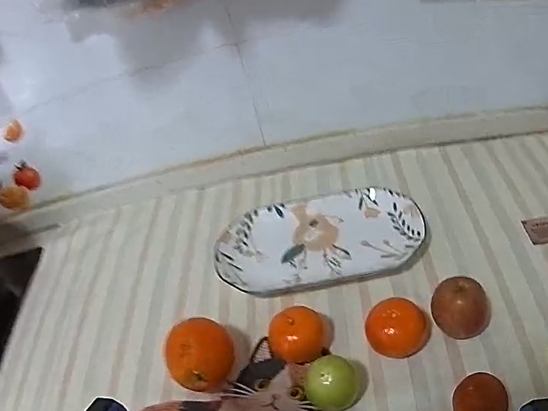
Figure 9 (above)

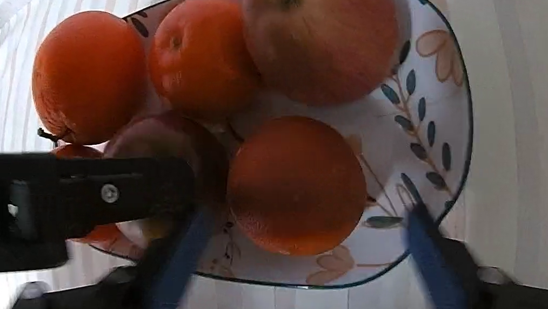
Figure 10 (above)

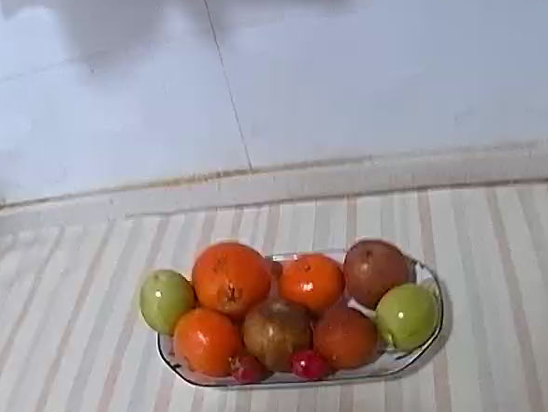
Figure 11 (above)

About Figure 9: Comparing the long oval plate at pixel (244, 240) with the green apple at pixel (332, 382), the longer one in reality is the long oval plate.
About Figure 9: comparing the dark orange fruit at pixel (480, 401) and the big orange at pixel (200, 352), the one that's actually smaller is the dark orange fruit.
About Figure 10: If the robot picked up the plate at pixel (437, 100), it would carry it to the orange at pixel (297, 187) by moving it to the left in the frame.
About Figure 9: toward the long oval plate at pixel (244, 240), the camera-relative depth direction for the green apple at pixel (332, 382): farther
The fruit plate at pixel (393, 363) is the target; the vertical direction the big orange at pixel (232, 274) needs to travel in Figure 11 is down.
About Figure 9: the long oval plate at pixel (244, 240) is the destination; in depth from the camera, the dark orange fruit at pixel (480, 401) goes farther
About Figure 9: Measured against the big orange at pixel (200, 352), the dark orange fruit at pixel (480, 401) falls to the right in the image.
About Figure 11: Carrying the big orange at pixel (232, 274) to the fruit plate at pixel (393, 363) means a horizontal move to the right in the frame.
